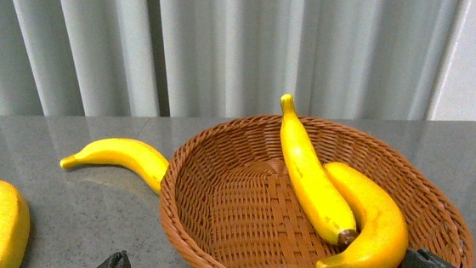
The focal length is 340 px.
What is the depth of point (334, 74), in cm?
66.0
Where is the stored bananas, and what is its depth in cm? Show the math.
Pixel: (308, 173)
Endpoints: (291, 181), (322, 164)
Span in the image = sqrt((322 - 291)**2 + (181 - 164)**2) = 35 px
Actual span ~ 3.7 cm
Depth = focal length * actual span / span in the image = 340 * 3.7 / 35 = 35.9 cm
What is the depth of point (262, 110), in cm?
68.4
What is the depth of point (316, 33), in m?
0.618
